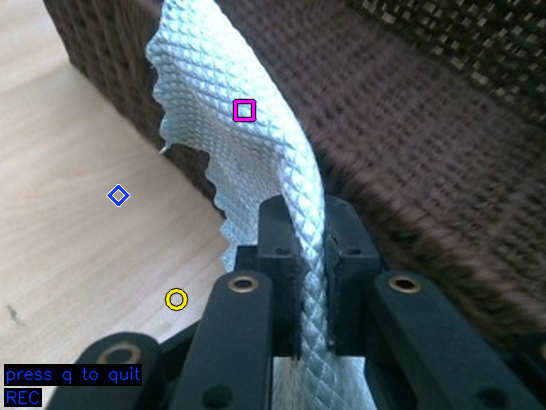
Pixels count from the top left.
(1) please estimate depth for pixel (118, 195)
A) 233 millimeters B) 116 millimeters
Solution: A
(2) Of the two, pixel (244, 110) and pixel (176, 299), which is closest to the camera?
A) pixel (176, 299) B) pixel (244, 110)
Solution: B
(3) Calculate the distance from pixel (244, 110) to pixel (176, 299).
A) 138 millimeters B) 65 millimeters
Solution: A
